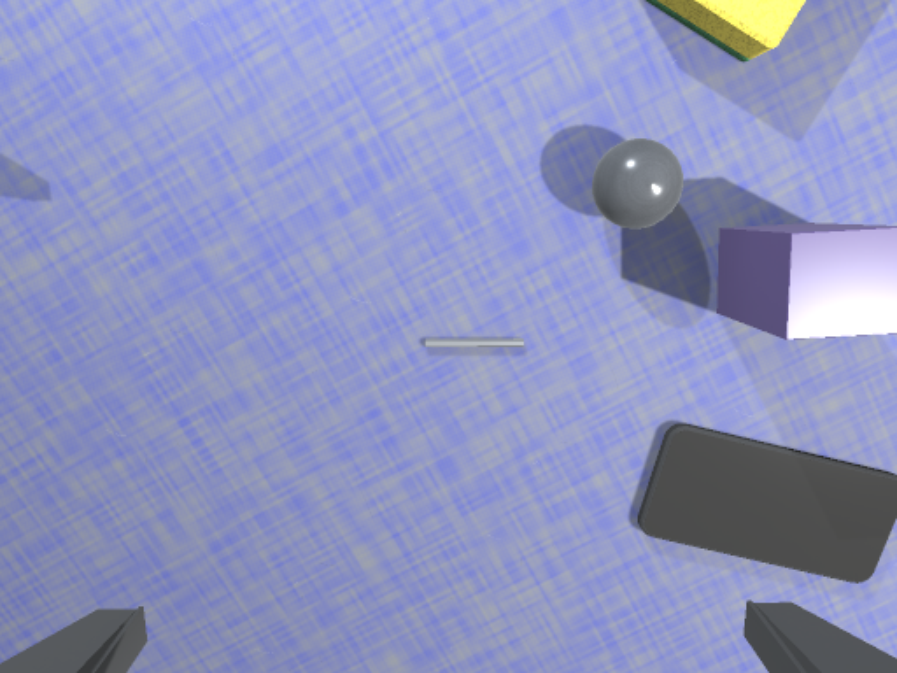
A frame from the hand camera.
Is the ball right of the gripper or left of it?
right
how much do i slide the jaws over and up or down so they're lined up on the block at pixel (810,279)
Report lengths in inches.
6.1 in right / 1.5 in up
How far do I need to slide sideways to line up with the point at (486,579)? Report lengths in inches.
1.0 in right
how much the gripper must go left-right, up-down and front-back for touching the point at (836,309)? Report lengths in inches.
6.6 in right / 1.0 in up / 6.7 in forward
